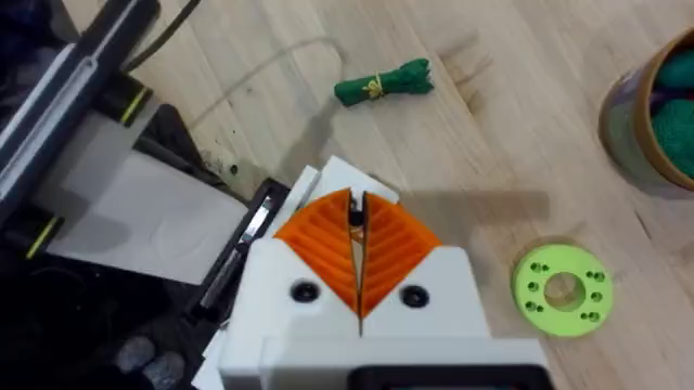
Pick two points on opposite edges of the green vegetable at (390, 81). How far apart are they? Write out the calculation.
Physical span ≈ 10.1 cm
Edges: (334, 93), (430, 74)
Span in pixels = sqrt((430 - 334)^2 + (93 - 74)^2) = 98 px
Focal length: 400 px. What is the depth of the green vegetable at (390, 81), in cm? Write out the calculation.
Distance = focal length * physical span / span in pixels = 400 * 10.1 / 98 = 41.2 cm
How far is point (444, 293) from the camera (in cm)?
11.5
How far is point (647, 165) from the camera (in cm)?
32.3
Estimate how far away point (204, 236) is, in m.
0.232
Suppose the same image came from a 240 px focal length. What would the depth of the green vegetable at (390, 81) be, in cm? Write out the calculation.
Distance = focal length * physical span / span in pixels = 240 * 10.1 / 98 = 24.7 cm
